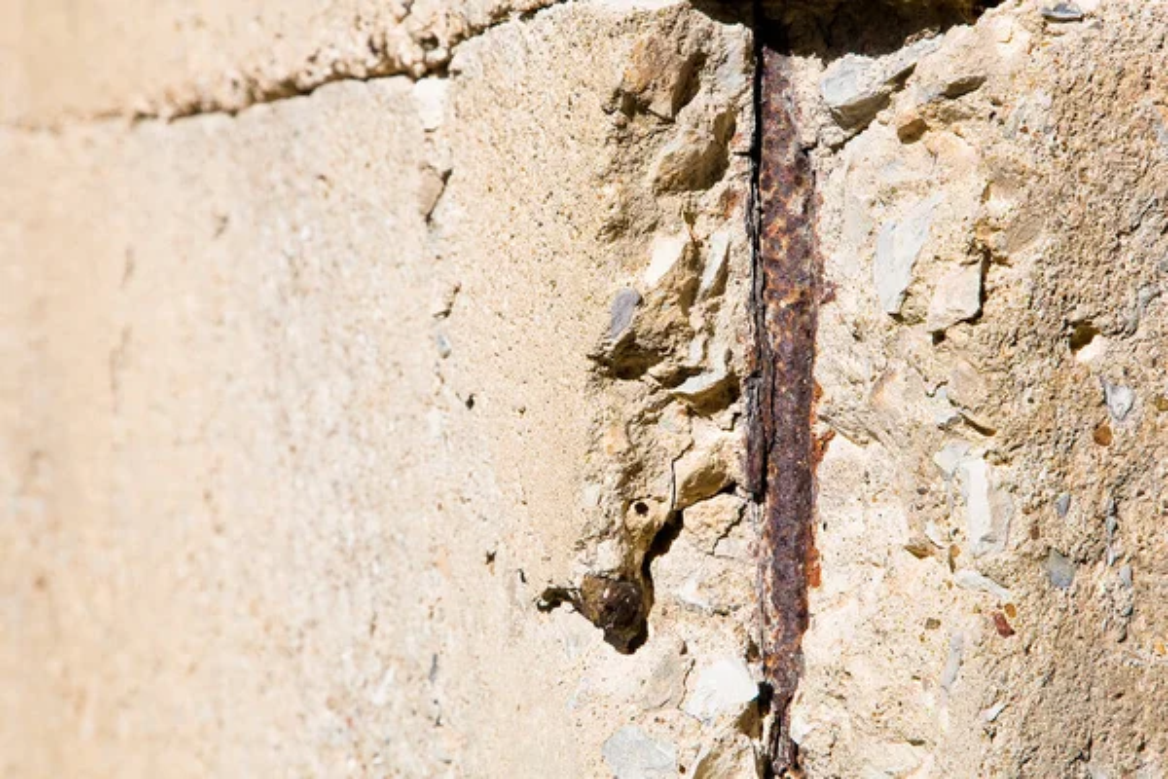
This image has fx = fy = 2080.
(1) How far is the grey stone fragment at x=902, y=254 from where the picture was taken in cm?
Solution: 47.2
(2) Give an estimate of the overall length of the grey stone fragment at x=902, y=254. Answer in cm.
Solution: 2.8
